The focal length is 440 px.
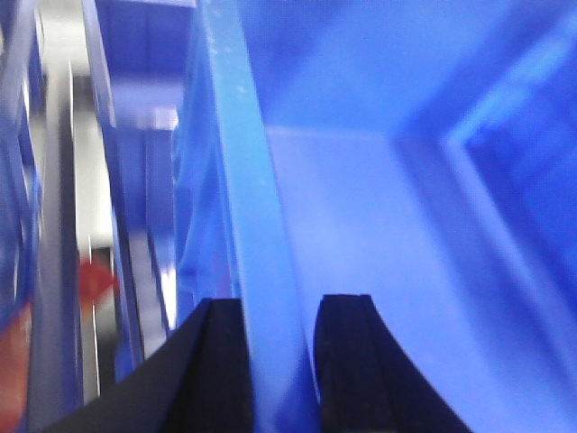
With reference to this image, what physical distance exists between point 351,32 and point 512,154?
0.675 ft

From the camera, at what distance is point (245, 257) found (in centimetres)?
12.5

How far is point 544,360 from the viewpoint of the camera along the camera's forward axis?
1.033 feet

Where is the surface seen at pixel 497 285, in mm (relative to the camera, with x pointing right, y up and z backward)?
(170, -68, -348)

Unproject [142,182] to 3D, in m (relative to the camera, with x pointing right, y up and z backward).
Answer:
(-0.160, 0.017, -0.527)

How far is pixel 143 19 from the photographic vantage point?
0.73m

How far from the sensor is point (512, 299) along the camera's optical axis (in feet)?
1.12

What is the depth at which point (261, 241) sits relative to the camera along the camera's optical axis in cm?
13.0

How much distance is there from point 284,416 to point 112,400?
0.150ft

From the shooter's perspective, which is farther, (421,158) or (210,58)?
(421,158)

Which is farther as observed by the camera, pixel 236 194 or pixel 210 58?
pixel 210 58

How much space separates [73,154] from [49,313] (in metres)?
0.23

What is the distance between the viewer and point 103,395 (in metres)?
0.07

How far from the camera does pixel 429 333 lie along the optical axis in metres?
0.30

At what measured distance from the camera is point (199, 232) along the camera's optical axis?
25.3 cm

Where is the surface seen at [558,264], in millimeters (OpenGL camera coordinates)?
(230, -55, -367)

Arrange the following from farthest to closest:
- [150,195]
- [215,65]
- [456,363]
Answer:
[150,195] > [456,363] > [215,65]

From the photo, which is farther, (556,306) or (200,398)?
(556,306)

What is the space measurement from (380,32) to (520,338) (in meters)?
0.24

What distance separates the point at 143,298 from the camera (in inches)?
20.54

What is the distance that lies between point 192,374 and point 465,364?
27.1 centimetres

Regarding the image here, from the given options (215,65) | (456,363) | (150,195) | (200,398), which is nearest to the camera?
(200,398)

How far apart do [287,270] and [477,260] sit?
28.0 cm
